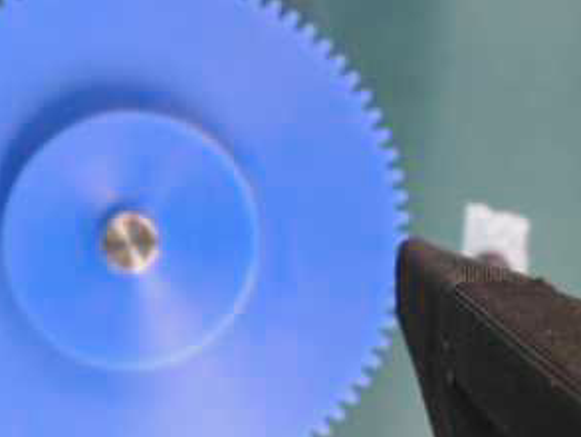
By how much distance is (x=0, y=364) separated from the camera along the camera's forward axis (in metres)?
0.280

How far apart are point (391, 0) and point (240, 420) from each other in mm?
135

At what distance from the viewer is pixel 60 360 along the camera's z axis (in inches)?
11.01

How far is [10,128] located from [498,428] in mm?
175

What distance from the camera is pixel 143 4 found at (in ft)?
0.921

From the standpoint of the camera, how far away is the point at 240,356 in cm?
28.3

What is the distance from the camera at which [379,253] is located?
0.287m

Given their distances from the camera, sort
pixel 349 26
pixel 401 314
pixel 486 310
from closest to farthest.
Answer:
pixel 486 310 < pixel 401 314 < pixel 349 26

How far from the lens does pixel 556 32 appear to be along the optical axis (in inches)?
14.23

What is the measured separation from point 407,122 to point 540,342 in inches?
9.55

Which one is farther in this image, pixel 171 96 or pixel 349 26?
pixel 349 26

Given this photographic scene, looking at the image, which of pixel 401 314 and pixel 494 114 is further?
pixel 494 114

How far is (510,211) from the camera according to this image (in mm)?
363

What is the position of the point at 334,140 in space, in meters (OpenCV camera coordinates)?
(0.010, -0.018, 0.285)

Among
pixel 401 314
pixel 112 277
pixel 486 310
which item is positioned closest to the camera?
pixel 486 310

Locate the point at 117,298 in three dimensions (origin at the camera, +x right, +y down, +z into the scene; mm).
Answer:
(-38, 18, 274)

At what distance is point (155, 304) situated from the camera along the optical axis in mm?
275

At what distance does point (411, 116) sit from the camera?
359mm

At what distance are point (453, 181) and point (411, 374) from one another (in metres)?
0.056

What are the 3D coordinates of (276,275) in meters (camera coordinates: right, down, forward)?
(-0.003, 0.013, 0.284)

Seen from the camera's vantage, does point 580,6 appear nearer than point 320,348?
No

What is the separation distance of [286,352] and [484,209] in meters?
0.101

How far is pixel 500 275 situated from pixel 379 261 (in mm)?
143
